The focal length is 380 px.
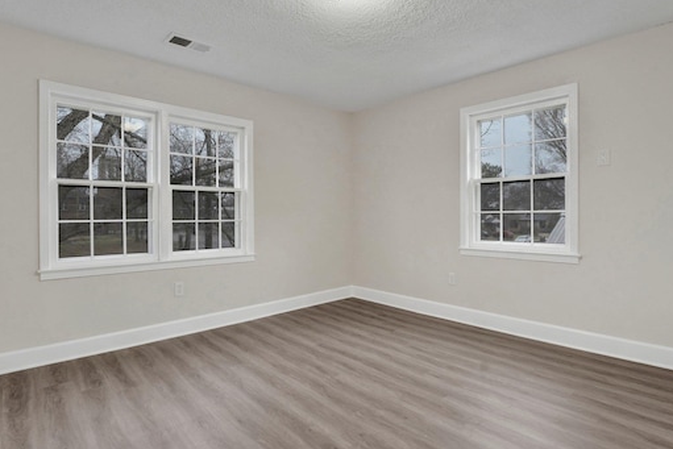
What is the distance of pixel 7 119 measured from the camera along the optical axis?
2.92 meters

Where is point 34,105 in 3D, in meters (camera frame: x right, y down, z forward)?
(-2.44, -0.96, 3.03)

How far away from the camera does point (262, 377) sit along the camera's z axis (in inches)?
111

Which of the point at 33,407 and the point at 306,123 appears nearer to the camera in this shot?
the point at 33,407

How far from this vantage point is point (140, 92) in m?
3.59

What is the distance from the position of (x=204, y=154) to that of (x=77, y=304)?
1896 mm

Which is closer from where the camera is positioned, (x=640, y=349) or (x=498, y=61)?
(x=640, y=349)

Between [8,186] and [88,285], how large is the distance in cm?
99

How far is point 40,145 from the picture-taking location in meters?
3.05

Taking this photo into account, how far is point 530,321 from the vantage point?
373 cm

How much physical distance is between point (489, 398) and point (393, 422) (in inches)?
29.1

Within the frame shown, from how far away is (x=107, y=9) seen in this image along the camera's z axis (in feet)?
8.97

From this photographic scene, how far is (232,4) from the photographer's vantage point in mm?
2684

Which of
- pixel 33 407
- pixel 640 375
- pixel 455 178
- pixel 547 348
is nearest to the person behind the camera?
pixel 33 407

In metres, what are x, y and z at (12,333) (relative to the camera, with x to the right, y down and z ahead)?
(-2.54, 0.86, 2.92)

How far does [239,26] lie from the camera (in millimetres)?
2998

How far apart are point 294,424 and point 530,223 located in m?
3.01

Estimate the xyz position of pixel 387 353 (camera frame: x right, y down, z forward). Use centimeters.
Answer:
(45, 114, 332)

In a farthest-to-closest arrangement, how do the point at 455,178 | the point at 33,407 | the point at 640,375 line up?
the point at 455,178, the point at 640,375, the point at 33,407

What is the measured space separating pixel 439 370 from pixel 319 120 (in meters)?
3.53

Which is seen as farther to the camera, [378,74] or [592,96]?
[378,74]

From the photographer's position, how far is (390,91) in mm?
4591

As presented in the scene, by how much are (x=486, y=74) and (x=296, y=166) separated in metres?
2.42
